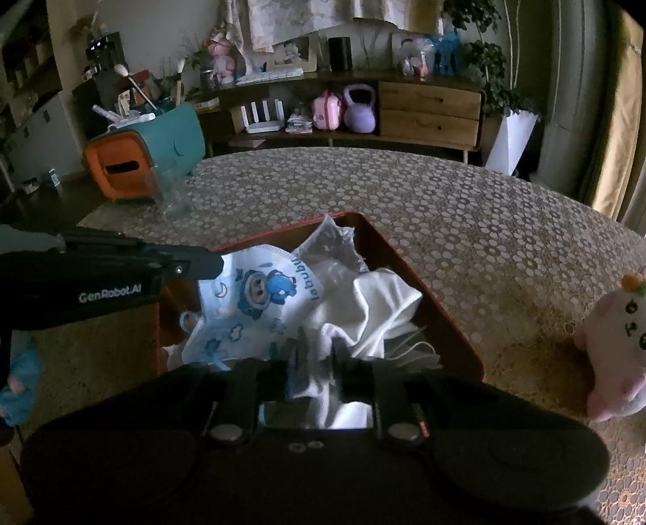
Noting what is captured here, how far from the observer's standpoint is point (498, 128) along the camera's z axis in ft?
3.750

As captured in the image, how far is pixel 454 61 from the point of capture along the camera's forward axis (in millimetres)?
1213

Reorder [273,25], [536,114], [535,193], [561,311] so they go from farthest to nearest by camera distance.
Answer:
[273,25], [536,114], [535,193], [561,311]

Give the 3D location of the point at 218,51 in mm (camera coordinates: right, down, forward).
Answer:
(-623, -1414, 1441)

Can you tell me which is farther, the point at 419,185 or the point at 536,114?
the point at 536,114

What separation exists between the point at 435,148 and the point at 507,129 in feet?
1.457

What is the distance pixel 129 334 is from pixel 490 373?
338 mm

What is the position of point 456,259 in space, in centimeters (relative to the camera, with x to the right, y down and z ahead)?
(14.8, -1.7, 29.6)

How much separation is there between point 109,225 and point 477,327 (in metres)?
0.562

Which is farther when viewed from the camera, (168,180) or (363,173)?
(363,173)

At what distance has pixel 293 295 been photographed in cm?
17.6

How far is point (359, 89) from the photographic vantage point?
1313 mm

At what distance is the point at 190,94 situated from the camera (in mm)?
1639

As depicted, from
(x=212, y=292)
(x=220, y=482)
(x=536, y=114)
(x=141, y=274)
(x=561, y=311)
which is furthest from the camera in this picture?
(x=536, y=114)

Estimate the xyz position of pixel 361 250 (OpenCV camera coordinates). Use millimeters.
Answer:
(40, -22, 267)

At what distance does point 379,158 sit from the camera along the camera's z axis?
0.482 metres

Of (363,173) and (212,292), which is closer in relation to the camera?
(212,292)

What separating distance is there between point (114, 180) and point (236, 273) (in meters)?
0.422

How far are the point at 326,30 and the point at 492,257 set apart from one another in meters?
1.706

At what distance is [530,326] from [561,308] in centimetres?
5.4

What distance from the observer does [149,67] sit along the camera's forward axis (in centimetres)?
166.5

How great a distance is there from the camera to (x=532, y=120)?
1070 mm

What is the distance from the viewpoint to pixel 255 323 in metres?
0.170
